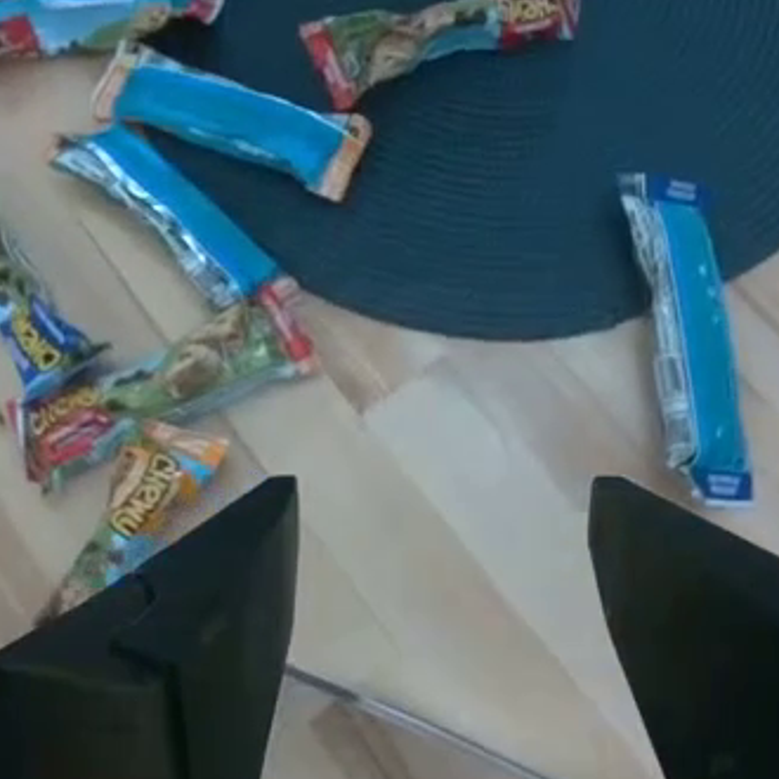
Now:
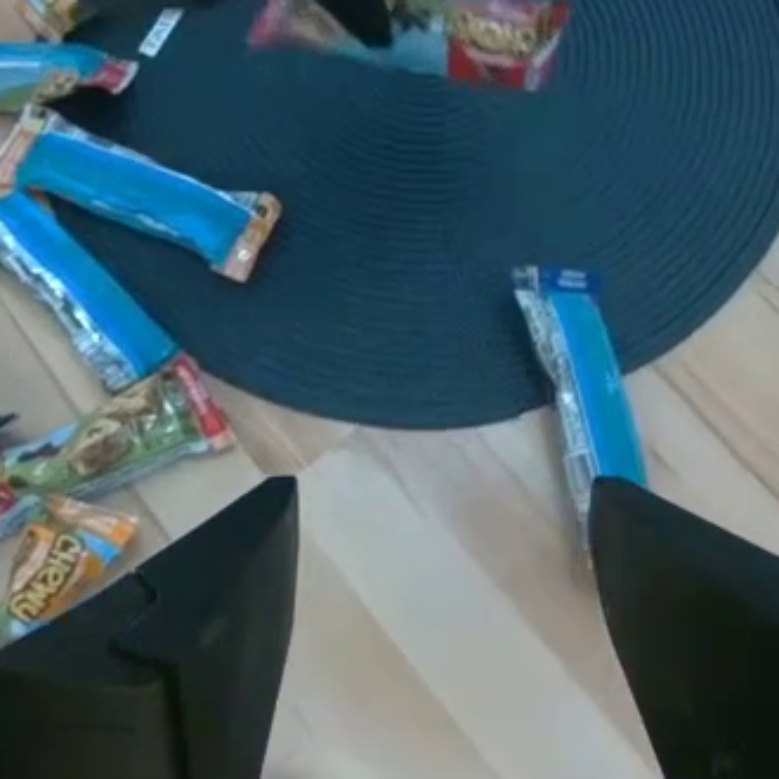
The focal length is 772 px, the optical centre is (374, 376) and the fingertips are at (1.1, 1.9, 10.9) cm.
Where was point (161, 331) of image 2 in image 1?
[261, 252]
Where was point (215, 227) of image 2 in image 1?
[310, 149]
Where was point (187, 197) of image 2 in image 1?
[282, 120]
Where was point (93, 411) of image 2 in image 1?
[181, 339]
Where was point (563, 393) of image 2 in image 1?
[660, 302]
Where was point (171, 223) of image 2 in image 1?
[266, 146]
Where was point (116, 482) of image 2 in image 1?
[207, 406]
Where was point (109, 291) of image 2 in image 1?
[210, 215]
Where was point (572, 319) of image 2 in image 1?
[677, 232]
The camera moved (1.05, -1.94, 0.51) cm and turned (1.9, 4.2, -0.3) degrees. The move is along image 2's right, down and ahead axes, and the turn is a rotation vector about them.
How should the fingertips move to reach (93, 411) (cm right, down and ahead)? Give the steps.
Same point in image 1: (181, 339)
Lens distortion: small
Without the rotation = (181, 339) rotated by (-1.9, -4.2, 0.3) degrees = (120, 363)
Shift in y = 363 - 411 = -48 px
Pixels from centre = 363 - 376 = -13 px
Depth = (focal length × move down - pixels from centre × move ahead) / shift = (772 × (-1.94) - (-13) × 0.51) / (-48) = (-1497.68 - (-6.63)) / (-48) = -1491.05 / (-48) = 31.1 cm
Right of the camera = (x - centre x) × depth / focal length = (93 - 374) × 31.1 / 772 = -11.3 cm
Down from the camera = (y - centre y) × depth / focal length = (411 - 376) × 31.1 / 772 = 1.4 cm
From the fingertips = (right, down, depth) - fingertips = (-11.3, 1.4, 31.1) - (1.1, 1.9, 10.9) = (-12.4, -0.5, 20.2) cm
Between the fingers? no
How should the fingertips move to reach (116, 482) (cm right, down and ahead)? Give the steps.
Same point in image 1: (207, 406)
Lens distortion: small
Without the rotation = (207, 406) rotated by (-1.9, -4.2, 0.3) degrees = (146, 431)
Shift in y = 431 - 482 = -51 px
Pixels from centre = 431 - 376 = 55 px
Depth = (focal length × move down - pixels from centre × move ahead) / shift = (772 × (-1.94) - 55 × 0.51) / (-51) = (-1497.68 - 28.05) / (-51) = -1525.73 / (-51) = 29.9 cm
Right of the camera = (x - centre x) × depth / focal length = (116 - 374) × 29.9 / 772 = -10.0 cm
Down from the camera = (y - centre y) × depth / focal length = (482 - 376) × 29.9 / 772 = 4.1 cm
From the fingertips = (right, down, depth) - fingertips = (-10.0, 4.1, 29.9) - (1.1, 1.9, 10.9) = (-11.1, 2.2, 19.0) cm
Between the fingers? no
